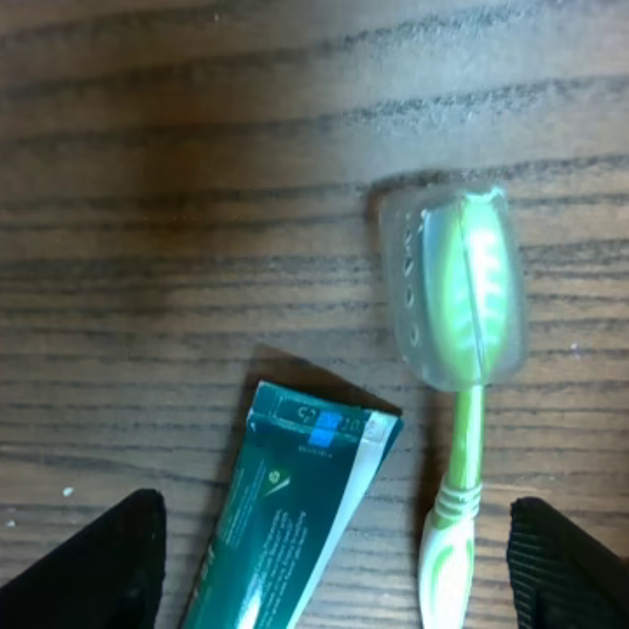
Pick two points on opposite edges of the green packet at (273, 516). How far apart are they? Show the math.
Actual span ~ 2.6 cm
Edges: (226, 502), (340, 537)
Span in pixels = sqrt((340 - 226)**2 + (537 - 502)**2) = 119 px
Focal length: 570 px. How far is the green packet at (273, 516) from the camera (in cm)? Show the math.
Depth = focal length * actual span / span in pixels = 570 * 2.6 / 119 = 12.5 cm
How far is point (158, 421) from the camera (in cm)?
12.3
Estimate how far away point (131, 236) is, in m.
0.109
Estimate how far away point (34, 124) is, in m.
0.101
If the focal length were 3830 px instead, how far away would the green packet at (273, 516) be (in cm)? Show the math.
Depth = focal length * actual span / span in pixels = 3830 * 2.6 / 119 = 83.7 cm
